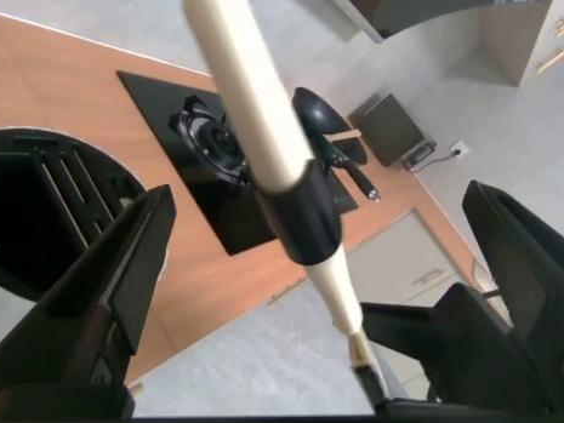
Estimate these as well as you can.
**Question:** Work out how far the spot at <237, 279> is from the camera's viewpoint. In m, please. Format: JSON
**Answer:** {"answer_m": 0.63}

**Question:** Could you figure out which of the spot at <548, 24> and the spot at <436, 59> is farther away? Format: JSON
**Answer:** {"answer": "spot at <436, 59>"}

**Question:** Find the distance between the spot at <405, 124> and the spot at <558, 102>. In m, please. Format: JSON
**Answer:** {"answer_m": 0.70}

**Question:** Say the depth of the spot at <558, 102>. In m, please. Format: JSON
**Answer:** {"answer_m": 1.68}

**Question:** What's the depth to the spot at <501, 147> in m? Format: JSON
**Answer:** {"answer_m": 1.80}

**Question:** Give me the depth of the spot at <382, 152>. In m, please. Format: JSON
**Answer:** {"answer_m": 1.70}

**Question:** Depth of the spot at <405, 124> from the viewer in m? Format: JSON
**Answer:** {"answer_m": 1.65}

